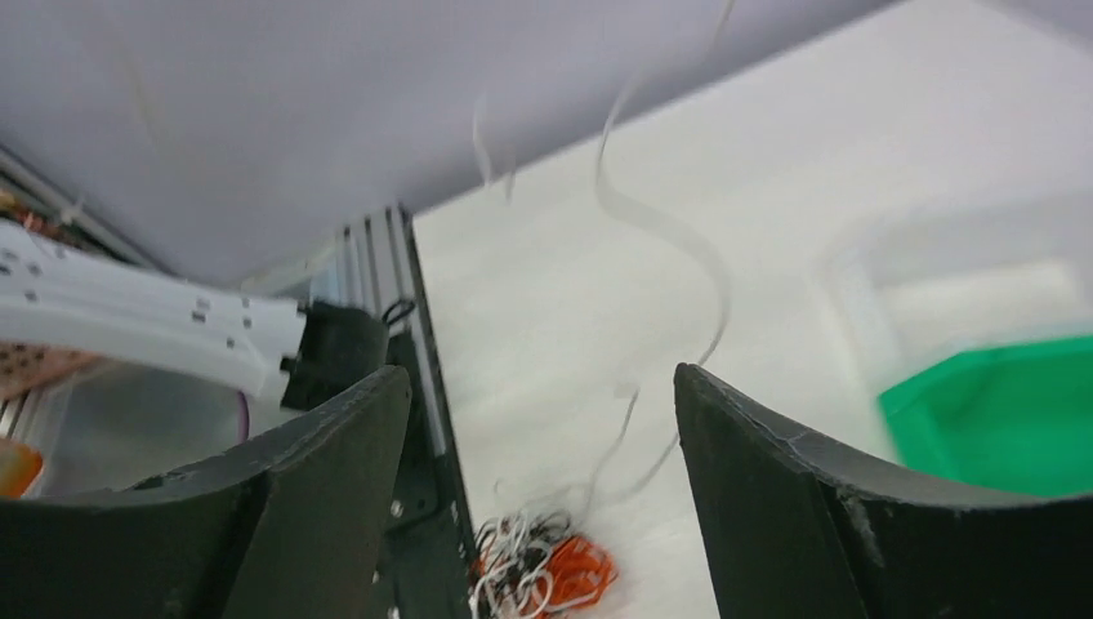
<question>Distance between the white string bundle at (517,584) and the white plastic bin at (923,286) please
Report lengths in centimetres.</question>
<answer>38.8</answer>
